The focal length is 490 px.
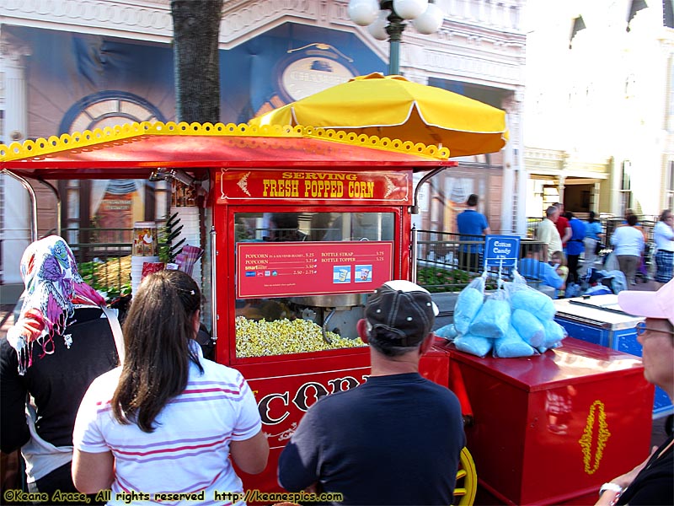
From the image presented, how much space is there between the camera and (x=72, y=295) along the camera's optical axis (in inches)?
80.0

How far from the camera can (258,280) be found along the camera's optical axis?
2.77m

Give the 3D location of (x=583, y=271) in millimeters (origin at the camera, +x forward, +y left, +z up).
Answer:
(9430, -4733, -348)

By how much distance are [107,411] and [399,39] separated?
525 centimetres

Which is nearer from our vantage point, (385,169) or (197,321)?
(197,321)

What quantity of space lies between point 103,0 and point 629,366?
8.49m

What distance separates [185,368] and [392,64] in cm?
500

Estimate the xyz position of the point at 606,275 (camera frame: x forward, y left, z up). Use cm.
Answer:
(749, -411, -34)

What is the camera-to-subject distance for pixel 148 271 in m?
2.95

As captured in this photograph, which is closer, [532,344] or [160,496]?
[160,496]

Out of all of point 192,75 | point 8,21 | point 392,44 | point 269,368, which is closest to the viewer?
point 269,368

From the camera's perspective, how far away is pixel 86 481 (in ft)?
4.97

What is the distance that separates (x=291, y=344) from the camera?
3.05m

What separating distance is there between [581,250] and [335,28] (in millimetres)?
6143

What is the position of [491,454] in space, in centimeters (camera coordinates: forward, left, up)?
(301, -95, -123)

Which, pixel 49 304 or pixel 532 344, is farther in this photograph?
pixel 532 344

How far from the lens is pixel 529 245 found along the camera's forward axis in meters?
8.05

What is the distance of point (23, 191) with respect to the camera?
7.38 m

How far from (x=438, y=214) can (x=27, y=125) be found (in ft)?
24.4

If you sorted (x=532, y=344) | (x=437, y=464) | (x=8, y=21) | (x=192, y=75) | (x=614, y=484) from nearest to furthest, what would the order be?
(x=437, y=464) → (x=614, y=484) → (x=532, y=344) → (x=192, y=75) → (x=8, y=21)

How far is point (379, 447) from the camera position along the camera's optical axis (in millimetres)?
1361

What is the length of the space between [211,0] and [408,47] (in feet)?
21.3

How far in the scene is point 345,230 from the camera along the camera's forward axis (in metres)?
3.04
